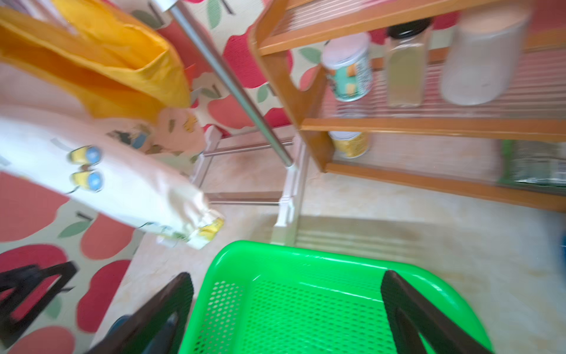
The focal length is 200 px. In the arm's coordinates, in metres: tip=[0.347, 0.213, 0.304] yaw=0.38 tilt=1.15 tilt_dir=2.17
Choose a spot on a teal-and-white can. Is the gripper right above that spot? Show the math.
Teal-and-white can: pixel (346, 62)
Where the gripper would land: (367, 315)
Gap right in the image ~ 0.062 m, after correcting for the viewing angle (in raw pixels, the point is left of the landing spot)
Gap up in the image ~ 0.256 m
Image right, in the arm's axes = (cos(yaw), sin(yaw)) = (cos(0.38), sin(0.38)) = (0.929, 0.371)
Image up, in the arm's axes = (-sin(yaw), cos(yaw)) = (-0.371, 0.929)
Move = gap right * image right + gap up * image up = 0.062 * (0.929, 0.371) + 0.256 * (-0.371, 0.929) = (-0.037, 0.261) m
Target = tip + move = (0.347, 0.213) + (-0.037, 0.261) = (0.310, 0.474) m
Distance to move = sqrt((-0.037)**2 + 0.261**2) = 0.264 m
Lined up (within 0.02 m)? 0.264 >= 0.02, so no
